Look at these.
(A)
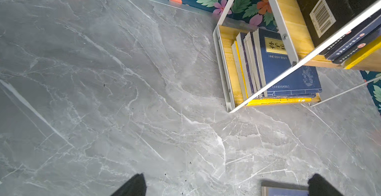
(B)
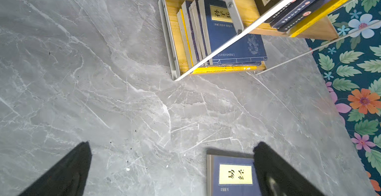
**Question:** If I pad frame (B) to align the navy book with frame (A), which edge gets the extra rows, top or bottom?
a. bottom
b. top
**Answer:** b

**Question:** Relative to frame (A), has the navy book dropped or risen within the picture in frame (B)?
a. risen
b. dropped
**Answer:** a

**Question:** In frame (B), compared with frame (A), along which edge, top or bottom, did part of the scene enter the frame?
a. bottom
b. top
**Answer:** a

